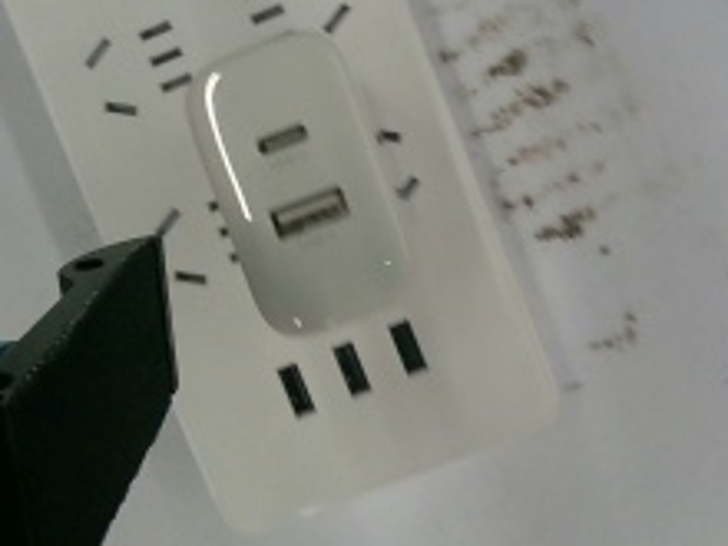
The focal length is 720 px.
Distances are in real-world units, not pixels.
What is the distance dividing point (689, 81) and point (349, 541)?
15.5 centimetres

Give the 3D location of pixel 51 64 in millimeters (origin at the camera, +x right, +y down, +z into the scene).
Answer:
(-72, -48, 164)

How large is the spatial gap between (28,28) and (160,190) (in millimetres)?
48

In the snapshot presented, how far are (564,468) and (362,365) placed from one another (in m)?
0.071

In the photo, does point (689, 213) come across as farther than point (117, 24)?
Yes

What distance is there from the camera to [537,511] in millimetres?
201

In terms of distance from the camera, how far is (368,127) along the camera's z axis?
0.532 feet

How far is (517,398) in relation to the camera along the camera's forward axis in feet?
0.552

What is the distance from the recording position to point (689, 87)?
0.185 metres

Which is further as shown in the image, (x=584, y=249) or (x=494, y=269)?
(x=584, y=249)

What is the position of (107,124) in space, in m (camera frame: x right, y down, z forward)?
(-0.059, -0.034, 0.165)

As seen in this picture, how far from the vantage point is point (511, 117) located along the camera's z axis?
18.8 centimetres

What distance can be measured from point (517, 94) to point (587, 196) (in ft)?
0.108

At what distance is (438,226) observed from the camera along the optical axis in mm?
164

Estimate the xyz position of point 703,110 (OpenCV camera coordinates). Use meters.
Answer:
(0.090, -0.043, 0.186)

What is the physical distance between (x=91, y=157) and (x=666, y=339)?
15.4 centimetres

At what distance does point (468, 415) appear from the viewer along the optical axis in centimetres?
16.9

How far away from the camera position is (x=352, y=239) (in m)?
0.165

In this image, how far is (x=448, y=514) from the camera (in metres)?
0.202

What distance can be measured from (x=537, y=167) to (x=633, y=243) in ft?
0.108

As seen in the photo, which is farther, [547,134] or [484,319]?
[547,134]
